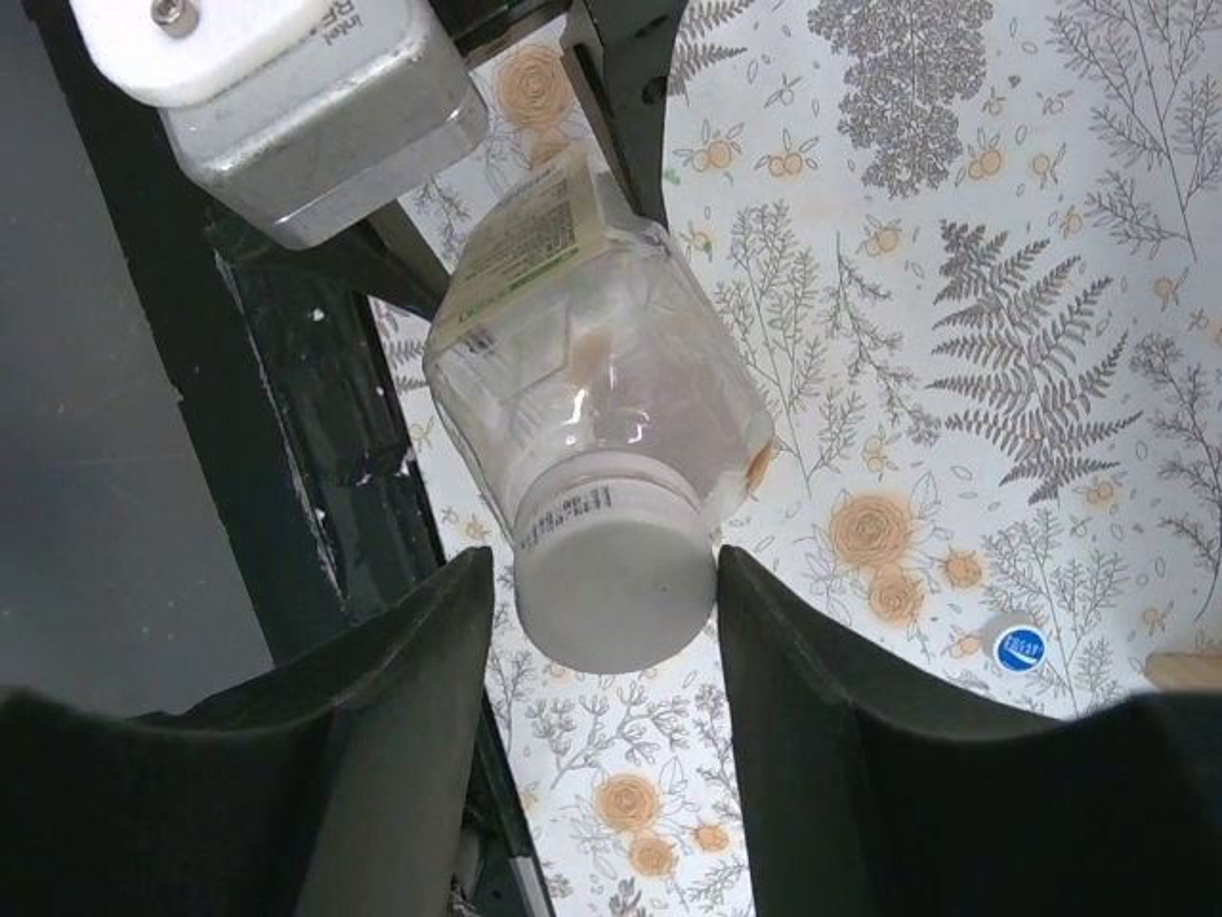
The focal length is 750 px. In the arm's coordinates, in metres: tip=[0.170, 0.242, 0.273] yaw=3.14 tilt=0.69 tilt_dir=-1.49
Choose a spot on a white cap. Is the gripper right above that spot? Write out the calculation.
White cap: at (613, 558)
Spot straight below the gripper: (604, 563)
Offset right in the picture ≈ 0.001 m
Offset up in the picture ≈ 0.001 m
Picture right, in the arm's axes = (cos(yaw), sin(yaw)) = (cos(3.14), sin(3.14)) = (-1.000, 0.002)
Picture up, in the arm's axes = (-sin(yaw), cos(yaw)) = (-0.002, -1.000)
Move = offset right · picture right + offset up · picture up = 0.001 · (-1.000, 0.002) + 0.001 · (-0.002, -1.000) = (-0.001, -0.001) m
New position = tip + move = (0.170, 0.242) + (-0.001, -0.001) = (0.169, 0.241) m
Length of the move = √((-0.001)² + (-0.001)²) = 0.001 m
Lined up (within 0.02 m)? 0.001 < 0.02, so yes
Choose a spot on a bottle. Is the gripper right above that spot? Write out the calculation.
Bottle: at (604, 415)
Spot straight below the gripper: (604, 563)
Offset right in the picture ≈ -0.003 m
Offset up in the picture ≈ 0.026 m
Picture right, in the arm's axes = (cos(yaw), sin(yaw)) = (cos(3.14), sin(3.14)) = (-1.000, 0.002)
Picture up, in the arm's axes = (-sin(yaw), cos(yaw)) = (-0.002, -1.000)
Move = offset right · picture right + offset up · picture up = -0.003 · (-1.000, 0.002) + 0.026 · (-0.002, -1.000) = (0.003, -0.026) m
New position = tip + move = (0.170, 0.242) + (0.003, -0.026) = (0.173, 0.216) m
Length of the move = √(0.003² + (-0.026)²) = 0.026 m
Lined up (within 0.02 m)? 0.026 ≥ 0.02, so no
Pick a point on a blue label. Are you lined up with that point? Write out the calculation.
Blue label: at (1020, 650)
Spot straight below the gripper: (604, 563)
Offset right in the picture ≈ 0.204 m
Offset up in the picture ≈ -0.125 m
Picture right, in the arm's axes = (cos(yaw), sin(yaw)) = (cos(3.14), sin(3.14)) = (-1.000, 0.002)
Picture up, in the arm's axes = (-sin(yaw), cos(yaw)) = (-0.002, -1.000)
Move = offset right · picture right + offset up · picture up = 0.204 · (-1.000, 0.002) + (-0.125) · (-0.002, -1.000) = (-0.204, 0.125) m
New position = tip + move = (0.170, 0.242) + (-0.204, 0.125) = (-0.034, 0.367) m
Length of the move = √((-0.204)² + 0.125²) = 0.239 m
Lined up (within 0.02 m)? 0.239 ≥ 0.02, so no
